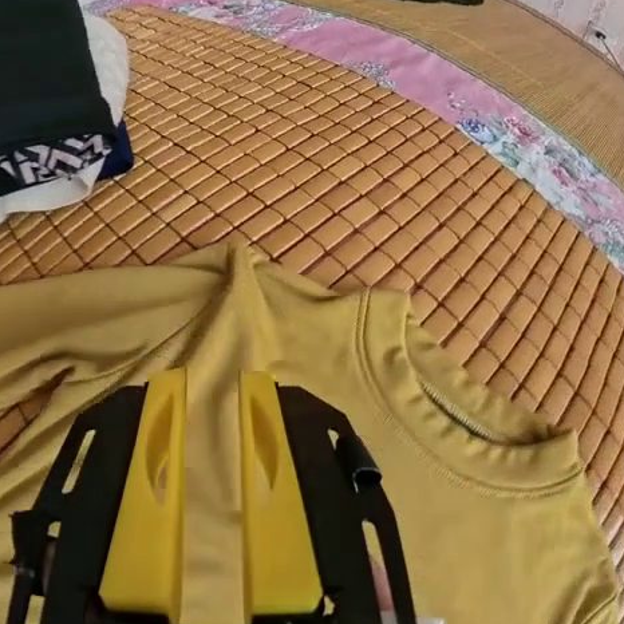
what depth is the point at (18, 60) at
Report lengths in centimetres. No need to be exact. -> About 24 cm.
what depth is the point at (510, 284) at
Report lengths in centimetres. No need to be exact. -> About 34 cm.
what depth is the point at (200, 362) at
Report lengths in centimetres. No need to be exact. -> About 26 cm.
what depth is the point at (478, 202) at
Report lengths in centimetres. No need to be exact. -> About 39 cm.
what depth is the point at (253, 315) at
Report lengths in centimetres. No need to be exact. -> About 28 cm.
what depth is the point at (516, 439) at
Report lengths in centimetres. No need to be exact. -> About 27 cm.
